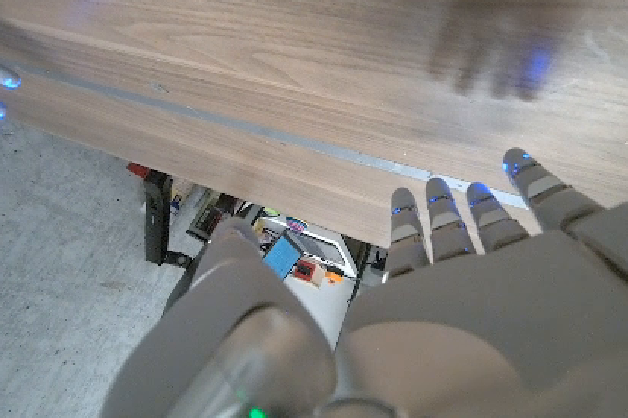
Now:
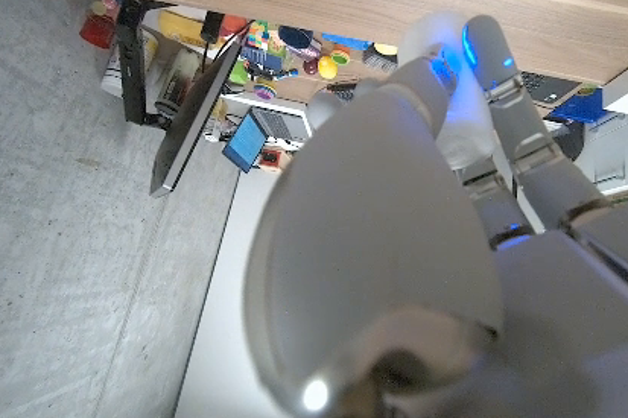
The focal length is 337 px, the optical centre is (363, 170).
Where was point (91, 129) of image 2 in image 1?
[122, 252]
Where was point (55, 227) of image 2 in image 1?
[61, 356]
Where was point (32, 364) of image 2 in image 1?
out of view
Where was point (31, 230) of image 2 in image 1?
[34, 362]
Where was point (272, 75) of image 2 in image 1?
hidden
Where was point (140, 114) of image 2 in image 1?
[160, 254]
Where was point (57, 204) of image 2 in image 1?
[68, 332]
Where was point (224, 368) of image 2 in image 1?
out of view
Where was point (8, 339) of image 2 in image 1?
out of view
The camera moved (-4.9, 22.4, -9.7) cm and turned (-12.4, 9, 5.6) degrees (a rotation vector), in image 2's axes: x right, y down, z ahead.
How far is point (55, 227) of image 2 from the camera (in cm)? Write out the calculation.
Same point in image 1: (61, 356)
Lens distortion: small, but non-square pixels can throw off triangulation
Depth by eye ≈ 103.3 cm
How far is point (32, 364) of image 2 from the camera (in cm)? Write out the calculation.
Same point in image 1: out of view, so can't triangulate
Depth by eye ≈ 103.9 cm
